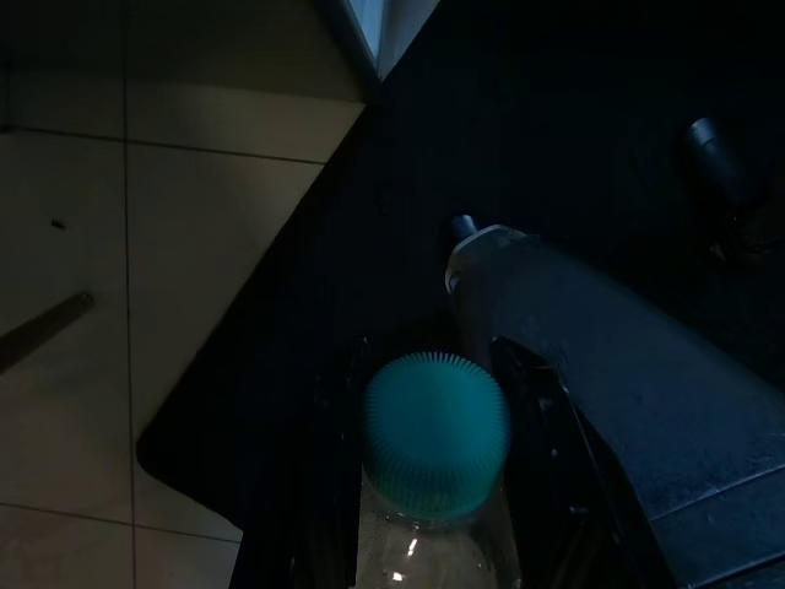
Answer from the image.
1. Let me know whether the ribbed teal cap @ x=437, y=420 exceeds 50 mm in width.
No.
